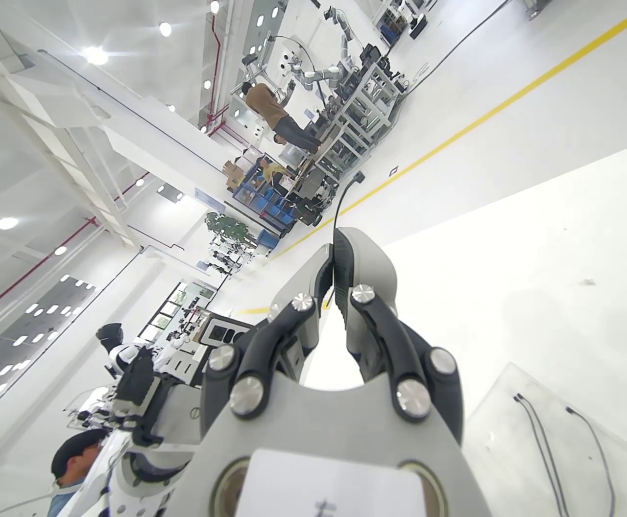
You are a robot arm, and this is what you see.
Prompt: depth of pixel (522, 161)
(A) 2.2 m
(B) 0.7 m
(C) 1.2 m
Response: (C)

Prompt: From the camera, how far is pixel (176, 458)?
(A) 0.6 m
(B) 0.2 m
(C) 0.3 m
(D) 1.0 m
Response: (B)

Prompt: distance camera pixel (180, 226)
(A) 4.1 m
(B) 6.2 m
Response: (B)

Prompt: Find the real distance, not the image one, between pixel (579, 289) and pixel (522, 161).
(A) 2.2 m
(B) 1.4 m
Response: (B)

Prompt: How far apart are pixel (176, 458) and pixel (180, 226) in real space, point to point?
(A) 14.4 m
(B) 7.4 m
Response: (B)

